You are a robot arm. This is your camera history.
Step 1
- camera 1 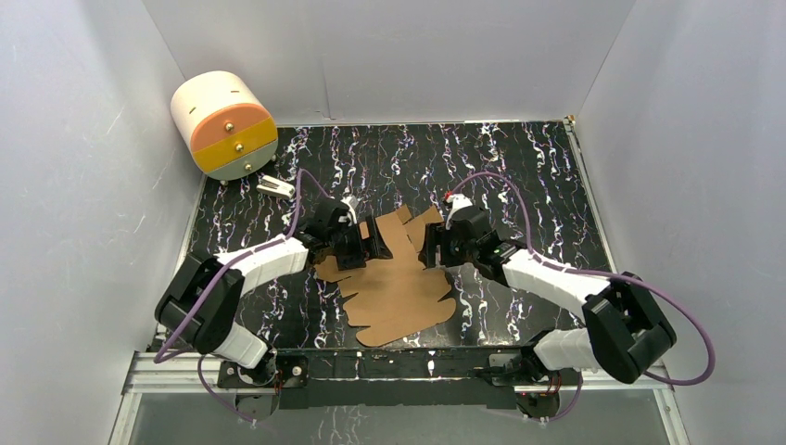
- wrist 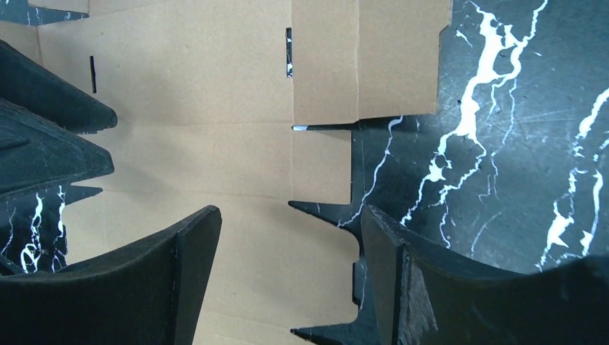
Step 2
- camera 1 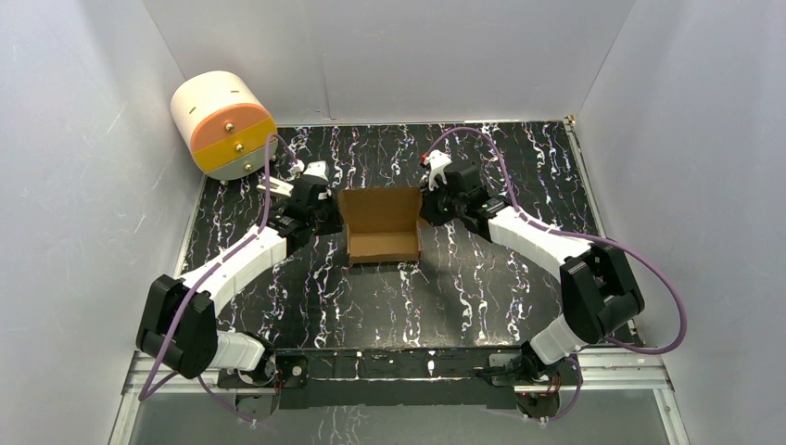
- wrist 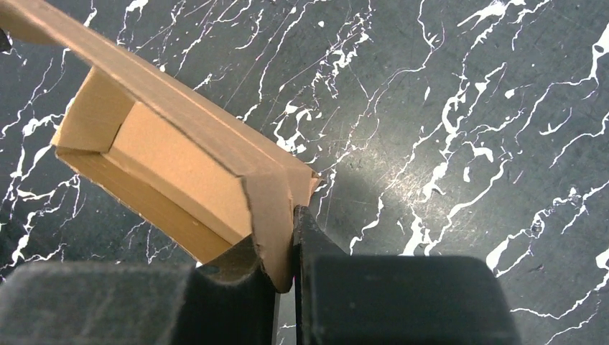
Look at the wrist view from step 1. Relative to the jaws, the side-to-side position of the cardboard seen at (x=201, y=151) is 6.6cm to the left.
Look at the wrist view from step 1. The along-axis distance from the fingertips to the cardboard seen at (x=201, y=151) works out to 7.7cm.
